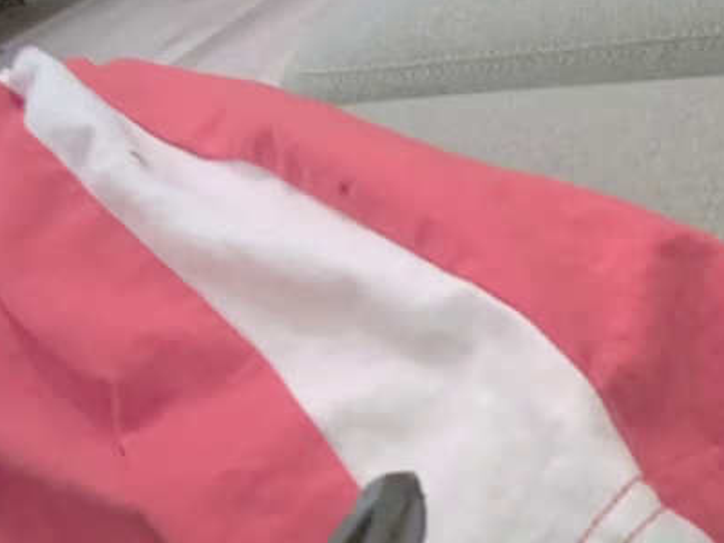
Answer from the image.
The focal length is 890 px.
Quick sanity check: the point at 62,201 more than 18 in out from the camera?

no

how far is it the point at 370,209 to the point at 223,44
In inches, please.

78.9 in

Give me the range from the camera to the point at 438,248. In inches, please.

6.8 in

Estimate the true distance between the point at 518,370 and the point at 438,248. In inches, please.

1.5 in

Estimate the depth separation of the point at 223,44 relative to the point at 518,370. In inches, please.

77.9 in

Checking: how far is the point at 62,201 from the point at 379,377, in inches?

4.3 in

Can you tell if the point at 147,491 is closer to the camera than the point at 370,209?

yes

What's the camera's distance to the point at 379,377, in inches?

6.3 in

